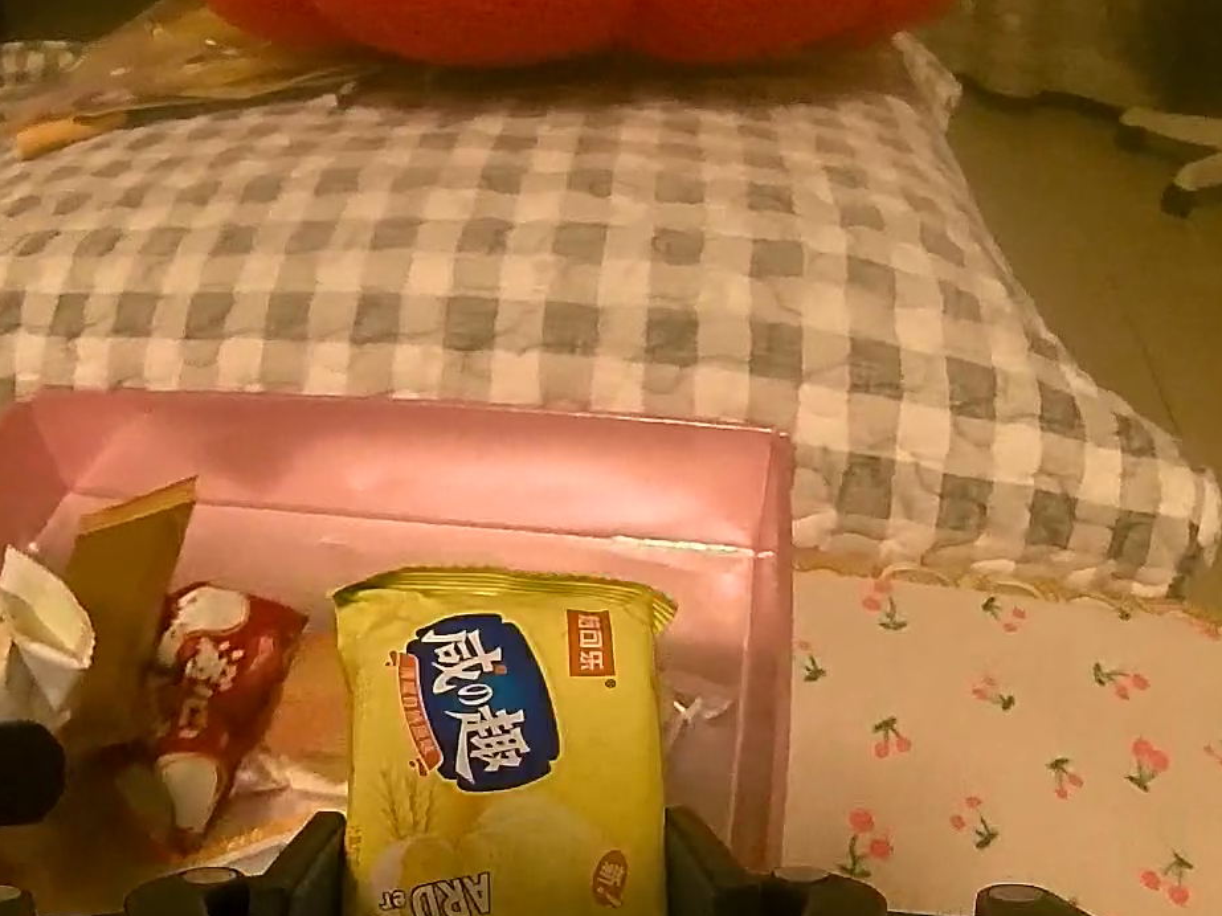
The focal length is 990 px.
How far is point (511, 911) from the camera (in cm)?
12.1
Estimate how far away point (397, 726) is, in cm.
13.6
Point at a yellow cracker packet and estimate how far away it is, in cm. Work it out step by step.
Location: (507, 789)
Edges: (349, 807), (664, 801)
Size in the image = sqrt((664 - 349)^2 + (807 - 801)^2) = 315 px
Physical size ≈ 4.2 cm
Distance from the camera = focal length * physical size / size in the image = 990 * 4.2 / 315 = 13.2 cm
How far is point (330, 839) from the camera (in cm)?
12.4
